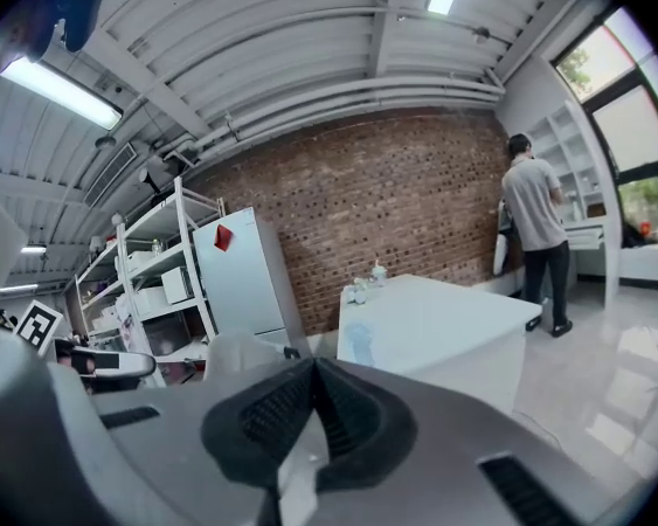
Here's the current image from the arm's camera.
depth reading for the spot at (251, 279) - 1.08 metres.
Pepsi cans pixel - Not in frame.
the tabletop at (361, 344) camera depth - 0.37 metres.
